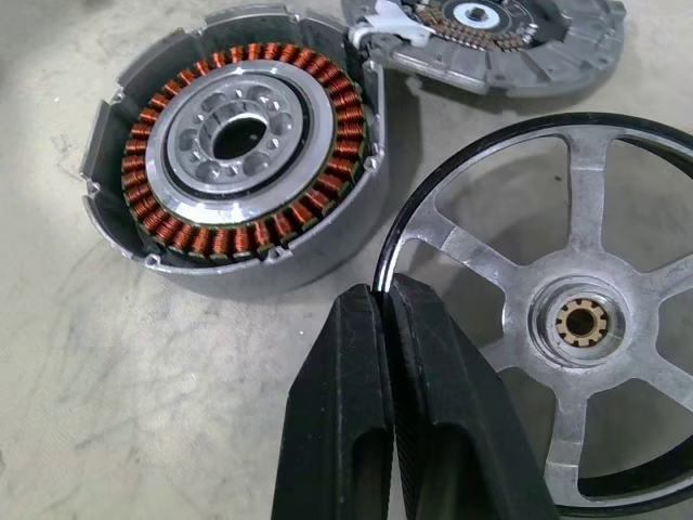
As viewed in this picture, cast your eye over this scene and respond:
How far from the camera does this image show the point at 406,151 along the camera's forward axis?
13.5 centimetres

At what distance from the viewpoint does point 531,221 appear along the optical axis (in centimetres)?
12.0

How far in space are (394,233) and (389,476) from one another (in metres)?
0.060

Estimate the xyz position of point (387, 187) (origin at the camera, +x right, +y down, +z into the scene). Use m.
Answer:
(0.012, -0.020, 0.125)

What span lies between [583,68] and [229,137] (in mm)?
104

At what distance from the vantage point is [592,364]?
0.297ft

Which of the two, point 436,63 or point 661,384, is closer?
point 661,384

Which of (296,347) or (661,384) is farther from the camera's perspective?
(296,347)

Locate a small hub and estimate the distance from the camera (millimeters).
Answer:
(585, 323), 92 millimeters

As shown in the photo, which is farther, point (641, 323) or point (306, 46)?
point (306, 46)

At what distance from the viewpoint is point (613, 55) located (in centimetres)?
12.4

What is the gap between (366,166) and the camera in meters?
0.105

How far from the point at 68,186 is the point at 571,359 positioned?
0.544ft

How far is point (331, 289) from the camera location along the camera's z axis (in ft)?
0.397

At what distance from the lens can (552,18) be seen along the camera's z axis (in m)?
0.140

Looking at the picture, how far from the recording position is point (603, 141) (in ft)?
0.313

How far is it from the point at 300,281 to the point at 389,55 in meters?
0.066

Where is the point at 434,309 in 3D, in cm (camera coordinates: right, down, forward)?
(1.7, 1.0, 8.4)
